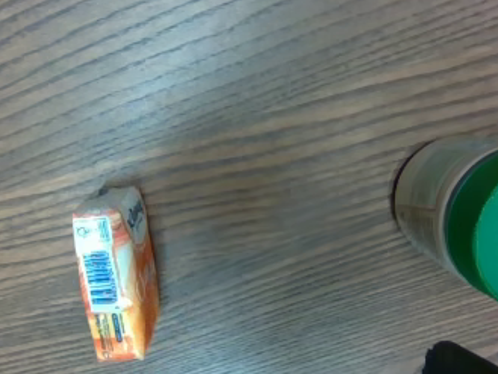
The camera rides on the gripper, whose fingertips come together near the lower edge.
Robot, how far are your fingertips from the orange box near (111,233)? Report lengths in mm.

131

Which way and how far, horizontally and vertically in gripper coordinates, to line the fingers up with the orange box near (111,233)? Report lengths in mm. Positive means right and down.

[-36, 41]

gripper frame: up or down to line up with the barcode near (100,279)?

down

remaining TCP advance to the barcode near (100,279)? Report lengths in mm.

113

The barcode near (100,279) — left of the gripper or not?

Yes.

